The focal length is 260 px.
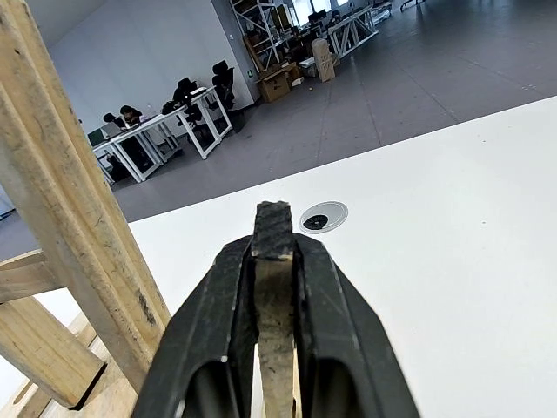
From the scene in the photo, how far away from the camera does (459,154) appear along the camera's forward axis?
29.3 centimetres

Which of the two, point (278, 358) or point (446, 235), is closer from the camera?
point (278, 358)

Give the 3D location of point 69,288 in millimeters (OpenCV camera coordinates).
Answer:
(-101, 31, 131)

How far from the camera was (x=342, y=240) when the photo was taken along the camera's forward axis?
0.27 meters

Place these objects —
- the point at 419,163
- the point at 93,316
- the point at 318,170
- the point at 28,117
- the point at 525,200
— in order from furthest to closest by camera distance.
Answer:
1. the point at 318,170
2. the point at 419,163
3. the point at 525,200
4. the point at 93,316
5. the point at 28,117

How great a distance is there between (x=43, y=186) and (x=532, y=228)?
0.30 m

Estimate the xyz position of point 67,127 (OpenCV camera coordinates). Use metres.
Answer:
(-0.088, -0.042, 0.113)

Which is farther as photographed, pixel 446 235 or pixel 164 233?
pixel 164 233

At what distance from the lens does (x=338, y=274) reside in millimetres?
71

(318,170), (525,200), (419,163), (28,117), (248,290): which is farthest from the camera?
(318,170)

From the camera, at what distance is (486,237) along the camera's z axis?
206mm

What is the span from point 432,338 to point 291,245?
5.75 inches

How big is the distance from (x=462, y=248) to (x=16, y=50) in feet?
0.91

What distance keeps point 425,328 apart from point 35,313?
0.28 metres

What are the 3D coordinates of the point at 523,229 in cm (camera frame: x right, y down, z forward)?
(18.5, 0.2, 19.7)

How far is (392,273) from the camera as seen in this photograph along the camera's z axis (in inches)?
8.41

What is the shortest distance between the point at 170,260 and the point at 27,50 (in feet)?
1.01

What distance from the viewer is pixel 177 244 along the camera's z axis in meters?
0.41

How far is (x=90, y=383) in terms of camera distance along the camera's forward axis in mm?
213

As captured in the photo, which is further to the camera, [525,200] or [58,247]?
[525,200]

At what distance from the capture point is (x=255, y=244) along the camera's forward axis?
0.248 ft

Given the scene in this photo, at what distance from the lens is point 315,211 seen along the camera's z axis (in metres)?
0.32

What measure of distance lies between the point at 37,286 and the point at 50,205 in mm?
93
